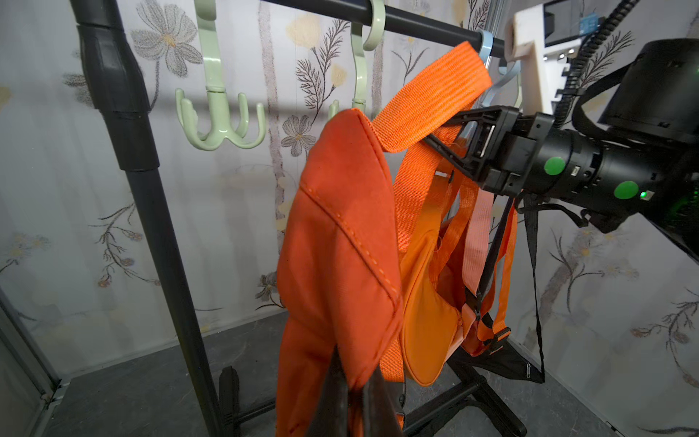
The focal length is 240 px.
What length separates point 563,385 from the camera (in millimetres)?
651

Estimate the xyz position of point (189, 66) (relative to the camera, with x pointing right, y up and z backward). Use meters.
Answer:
(-0.324, 0.273, -0.475)

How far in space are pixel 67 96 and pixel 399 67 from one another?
2.341 ft

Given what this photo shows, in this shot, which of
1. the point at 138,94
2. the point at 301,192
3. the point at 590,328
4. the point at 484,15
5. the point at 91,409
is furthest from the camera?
the point at 484,15

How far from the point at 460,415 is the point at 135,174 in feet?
2.347

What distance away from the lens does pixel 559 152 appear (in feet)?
0.651

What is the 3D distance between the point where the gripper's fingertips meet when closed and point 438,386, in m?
0.649

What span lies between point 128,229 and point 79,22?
1.726ft

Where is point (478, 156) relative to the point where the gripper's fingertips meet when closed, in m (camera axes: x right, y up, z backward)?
(0.111, 0.101, -0.126)

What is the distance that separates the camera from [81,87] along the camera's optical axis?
413 millimetres

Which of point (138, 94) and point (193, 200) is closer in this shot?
point (138, 94)

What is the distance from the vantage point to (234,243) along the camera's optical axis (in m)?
0.674

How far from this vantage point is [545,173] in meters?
0.208

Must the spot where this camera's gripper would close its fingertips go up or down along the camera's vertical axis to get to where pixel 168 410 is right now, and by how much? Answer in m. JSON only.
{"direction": "down", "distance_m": 0.328}

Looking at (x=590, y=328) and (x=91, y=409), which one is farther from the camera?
(x=590, y=328)

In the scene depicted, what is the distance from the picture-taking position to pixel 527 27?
0.190 metres

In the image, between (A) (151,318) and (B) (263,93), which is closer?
(B) (263,93)

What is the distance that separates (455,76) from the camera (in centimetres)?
16.3

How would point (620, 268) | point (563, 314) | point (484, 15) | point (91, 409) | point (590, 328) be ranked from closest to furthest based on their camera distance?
point (91, 409) < point (620, 268) < point (590, 328) < point (563, 314) < point (484, 15)

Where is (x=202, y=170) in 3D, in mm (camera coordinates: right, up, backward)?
(-353, 99, -561)

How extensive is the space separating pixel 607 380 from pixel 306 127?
0.999 m

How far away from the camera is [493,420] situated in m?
0.551

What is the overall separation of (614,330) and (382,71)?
2.842ft

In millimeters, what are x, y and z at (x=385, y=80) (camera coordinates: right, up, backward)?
(87, 365, -702)

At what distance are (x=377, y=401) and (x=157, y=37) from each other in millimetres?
622

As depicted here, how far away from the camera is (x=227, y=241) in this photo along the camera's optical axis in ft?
2.171

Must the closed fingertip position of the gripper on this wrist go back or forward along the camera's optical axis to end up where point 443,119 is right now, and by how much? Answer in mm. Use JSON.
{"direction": "forward", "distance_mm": 75}
